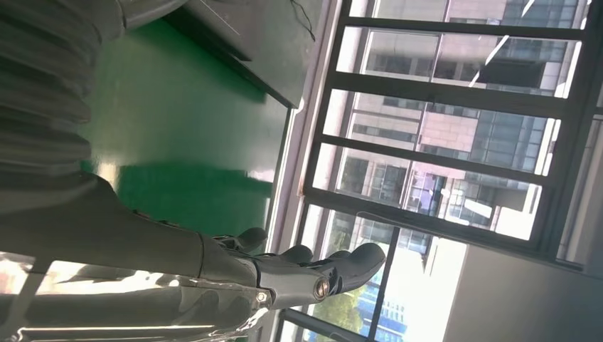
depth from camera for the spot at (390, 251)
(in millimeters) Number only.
2331
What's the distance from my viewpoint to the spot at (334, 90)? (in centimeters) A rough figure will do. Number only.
255
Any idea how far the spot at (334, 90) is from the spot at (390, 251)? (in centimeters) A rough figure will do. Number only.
137
